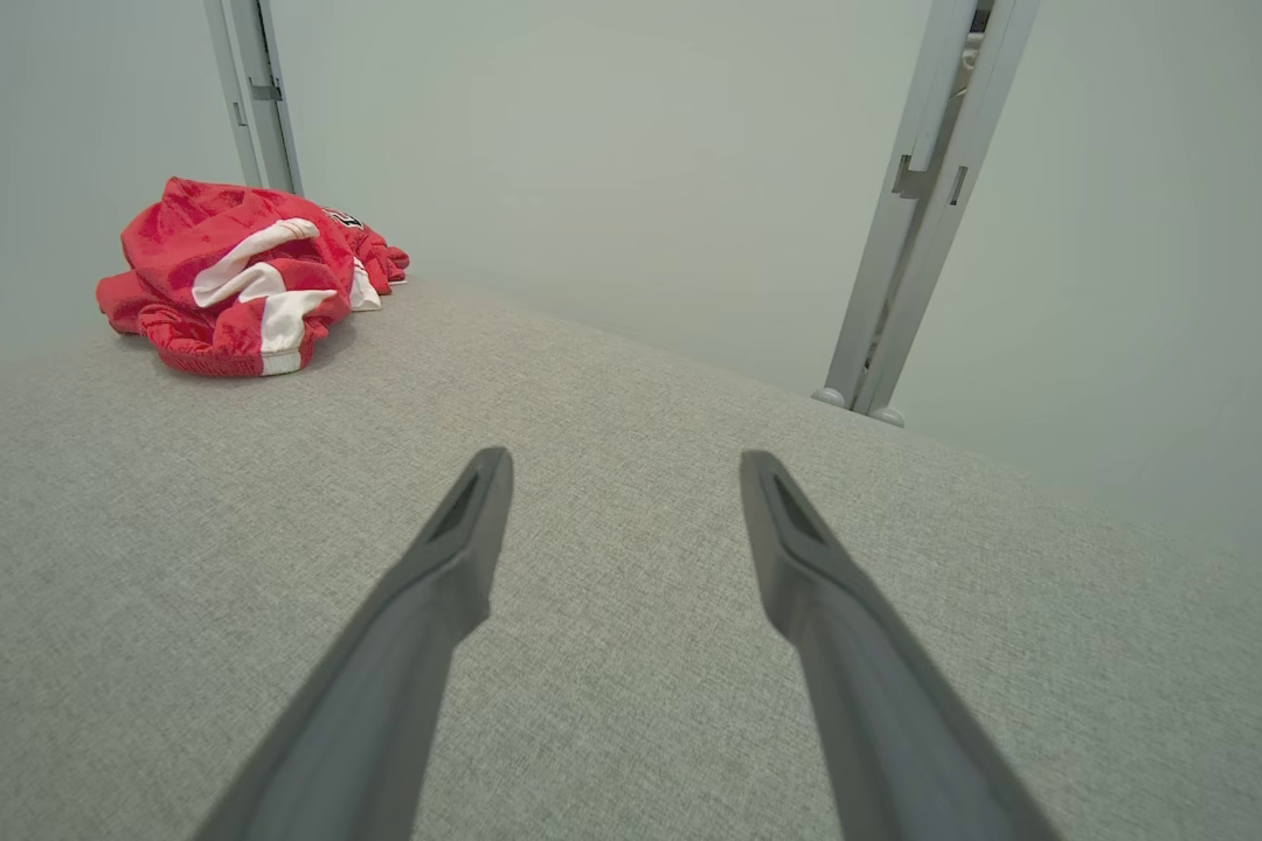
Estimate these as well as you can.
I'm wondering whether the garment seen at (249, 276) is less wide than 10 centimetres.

no

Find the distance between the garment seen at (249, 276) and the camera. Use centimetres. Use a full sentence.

Measured from the camera, the garment seen at (249, 276) is 38.1 centimetres away.

